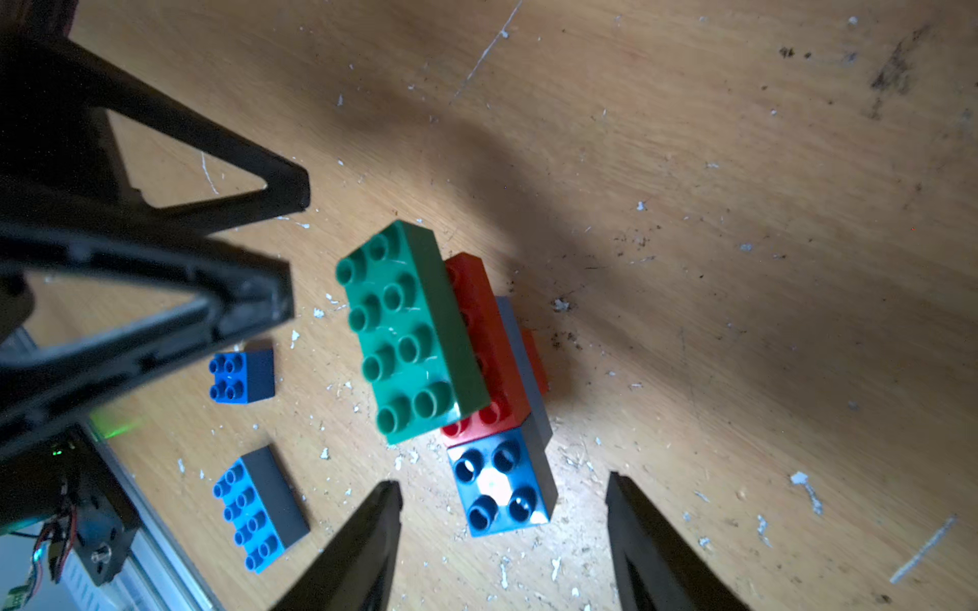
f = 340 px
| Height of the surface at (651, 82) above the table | 0cm. |
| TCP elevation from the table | 8cm. |
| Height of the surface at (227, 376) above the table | 2cm. |
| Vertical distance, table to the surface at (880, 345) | 0cm. |
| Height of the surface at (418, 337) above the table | 8cm. |
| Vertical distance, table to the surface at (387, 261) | 8cm. |
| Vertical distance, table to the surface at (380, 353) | 8cm. |
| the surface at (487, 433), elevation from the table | 6cm. |
